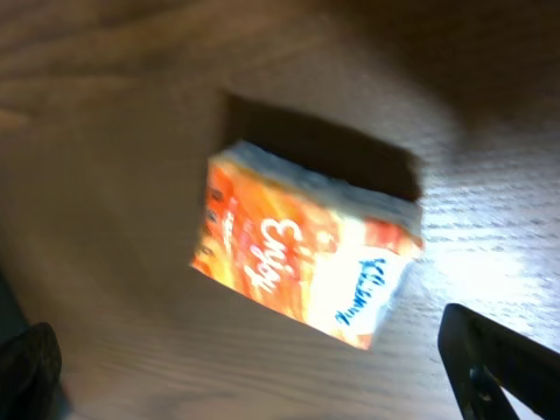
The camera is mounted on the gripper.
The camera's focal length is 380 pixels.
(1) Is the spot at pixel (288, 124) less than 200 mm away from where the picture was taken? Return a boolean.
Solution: true
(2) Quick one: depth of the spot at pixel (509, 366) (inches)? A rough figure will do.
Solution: 3 in.
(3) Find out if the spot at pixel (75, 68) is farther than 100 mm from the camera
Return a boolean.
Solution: true
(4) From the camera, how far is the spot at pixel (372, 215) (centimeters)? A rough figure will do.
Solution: Somewhere near 12 cm.
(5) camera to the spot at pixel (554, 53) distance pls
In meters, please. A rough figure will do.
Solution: Roughly 0.10 m.
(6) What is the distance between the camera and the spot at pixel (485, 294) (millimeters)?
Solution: It's roughly 138 mm from the lens.
